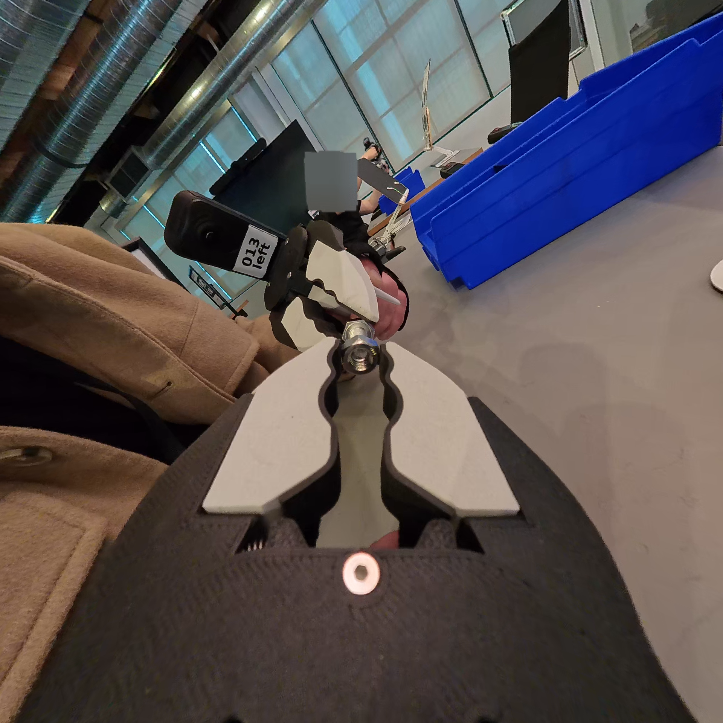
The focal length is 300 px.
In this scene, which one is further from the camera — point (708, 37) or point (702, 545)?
point (708, 37)

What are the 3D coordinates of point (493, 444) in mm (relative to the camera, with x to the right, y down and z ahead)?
(34, 21, 79)

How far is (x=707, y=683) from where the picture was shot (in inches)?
3.69

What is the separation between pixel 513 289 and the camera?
325 mm

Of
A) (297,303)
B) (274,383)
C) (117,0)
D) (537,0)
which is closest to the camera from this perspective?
(274,383)

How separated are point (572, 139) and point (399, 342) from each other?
0.860 feet

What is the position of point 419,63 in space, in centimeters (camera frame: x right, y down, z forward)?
(75.7, -387.1, 394.5)

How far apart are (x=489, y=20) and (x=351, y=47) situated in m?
1.705

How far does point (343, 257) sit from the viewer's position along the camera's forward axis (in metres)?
0.184

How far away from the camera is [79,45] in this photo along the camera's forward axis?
8.294 ft

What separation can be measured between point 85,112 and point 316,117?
2.690m

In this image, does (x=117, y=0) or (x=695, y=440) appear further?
(x=117, y=0)

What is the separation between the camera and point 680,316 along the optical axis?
190 millimetres

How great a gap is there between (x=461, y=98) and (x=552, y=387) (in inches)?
213.36

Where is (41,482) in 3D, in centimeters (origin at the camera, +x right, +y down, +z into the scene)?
(-20.5, 7.7, 19.4)

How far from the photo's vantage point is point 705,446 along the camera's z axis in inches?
5.35

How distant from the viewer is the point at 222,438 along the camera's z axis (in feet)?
0.261

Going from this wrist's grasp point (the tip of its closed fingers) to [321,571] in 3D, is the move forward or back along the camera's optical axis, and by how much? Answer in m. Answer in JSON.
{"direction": "back", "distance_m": 0.094}

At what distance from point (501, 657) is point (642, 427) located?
17.0 centimetres

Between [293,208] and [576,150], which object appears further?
[293,208]

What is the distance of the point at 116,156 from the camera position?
388.3 centimetres

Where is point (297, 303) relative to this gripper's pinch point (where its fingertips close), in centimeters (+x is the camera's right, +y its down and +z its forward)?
(-4.7, -3.5, 7.6)

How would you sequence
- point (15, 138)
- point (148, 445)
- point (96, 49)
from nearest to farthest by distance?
1. point (148, 445)
2. point (96, 49)
3. point (15, 138)

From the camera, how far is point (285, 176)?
3589 mm

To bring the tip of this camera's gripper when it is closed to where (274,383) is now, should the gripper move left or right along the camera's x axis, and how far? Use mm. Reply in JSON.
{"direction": "left", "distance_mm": 29}

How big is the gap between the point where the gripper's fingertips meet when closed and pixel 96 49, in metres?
4.009

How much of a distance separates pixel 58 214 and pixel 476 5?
5.972 meters
